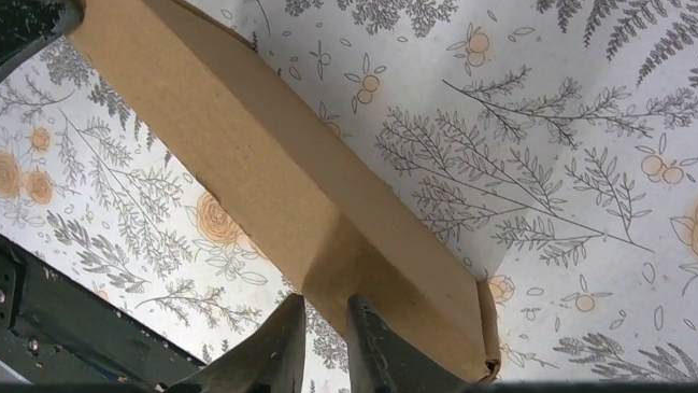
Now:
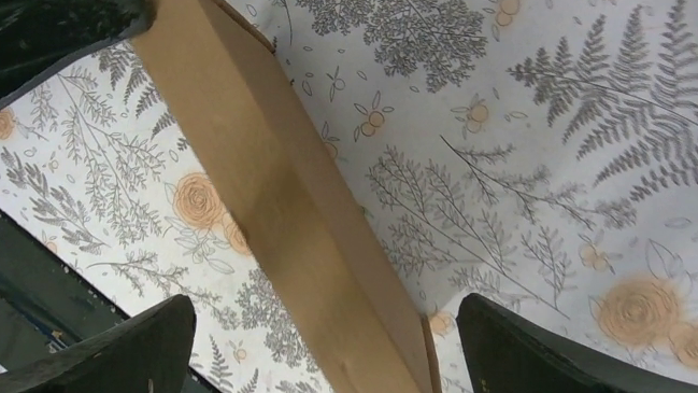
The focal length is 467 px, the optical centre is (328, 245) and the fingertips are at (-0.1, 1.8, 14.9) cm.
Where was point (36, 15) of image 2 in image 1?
out of view
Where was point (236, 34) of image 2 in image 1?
[182, 16]
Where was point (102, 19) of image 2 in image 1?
[28, 16]
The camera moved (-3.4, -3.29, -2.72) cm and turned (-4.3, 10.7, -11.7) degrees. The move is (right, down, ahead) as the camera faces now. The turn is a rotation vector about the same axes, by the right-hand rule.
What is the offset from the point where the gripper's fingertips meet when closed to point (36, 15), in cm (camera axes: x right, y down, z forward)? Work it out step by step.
Match in image 1: out of view, so can't triangulate
Depth: about 14.4 cm
Right of the camera = (x - centre x) * depth / focal length = (36 - 328) * 14.4 / 467 = -9.0 cm
Down from the camera = (y - centre y) * depth / focal length = (15 - 245) * 14.4 / 467 = -7.1 cm
From the fingertips = (right, down, depth) - fingertips = (-9.0, -7.1, 14.4) - (-0.1, 1.8, 14.9) = (-8.9, -8.9, -0.5) cm
Would the fingertips close on that exact spot? no
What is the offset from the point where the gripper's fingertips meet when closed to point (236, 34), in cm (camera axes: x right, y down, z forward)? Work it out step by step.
Match in image 1: (182, 16)
Lens distortion: small
With the camera's turn undone = (182, 16) rotated by (4.3, -10.7, 11.7) degrees = (132, -86)
Disparity in y = -86 - 34 = -120 px
Pixels from centre = -86 - 245 = -331 px
Depth = (focal length * move down - pixels from centre * move ahead) / disparity = (467 * (-3.29) - (-331) * (-2.72)) / (-120) = (-1536.43 - 900.32) / (-120) = -2436.75 / (-120) = 20.3 cm
Right of the camera = (x - centre x) * depth / focal length = (236 - 328) * 20.3 / 467 = -4.0 cm
Down from the camera = (y - centre y) * depth / focal length = (34 - 245) * 20.3 / 467 = -9.2 cm
From the fingertips = (right, down, depth) - fingertips = (-4.0, -9.2, 20.3) - (-0.1, 1.8, 14.9) = (-3.9, -11.0, 5.4) cm
Would the fingertips close on that exact spot? no
